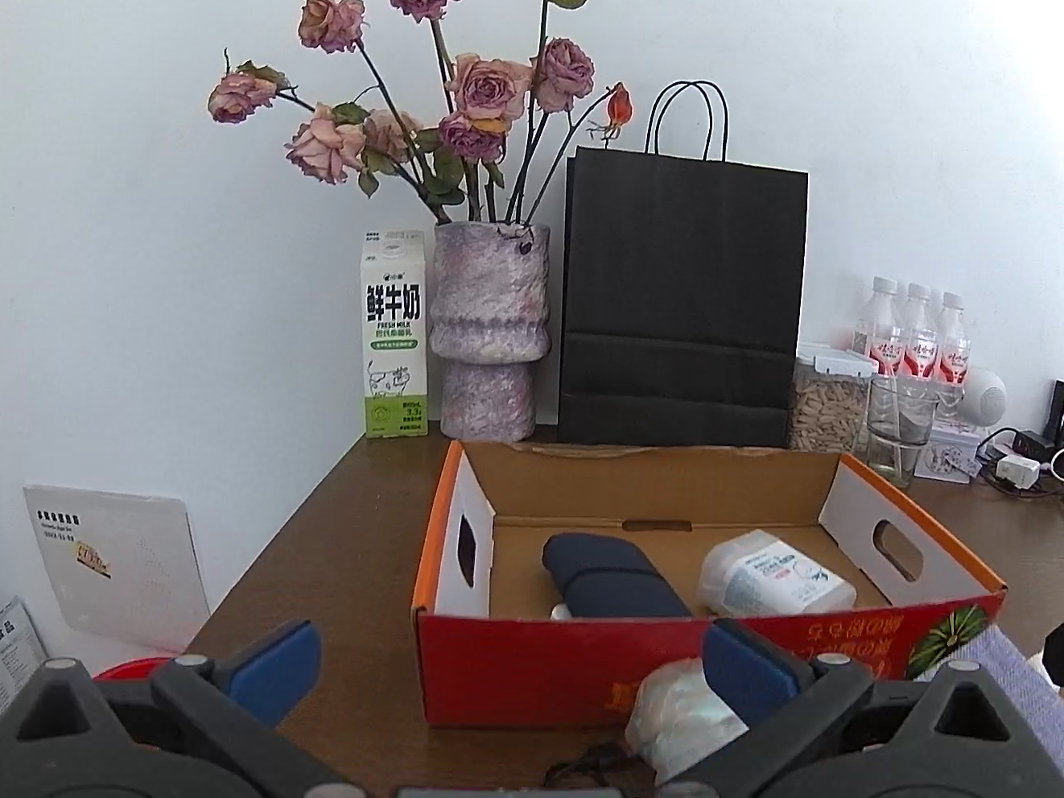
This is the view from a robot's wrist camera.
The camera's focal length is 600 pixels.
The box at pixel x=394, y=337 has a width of 70 millimeters.
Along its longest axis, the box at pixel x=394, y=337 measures 235 millimeters.
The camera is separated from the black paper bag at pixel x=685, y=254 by 580 millimeters.
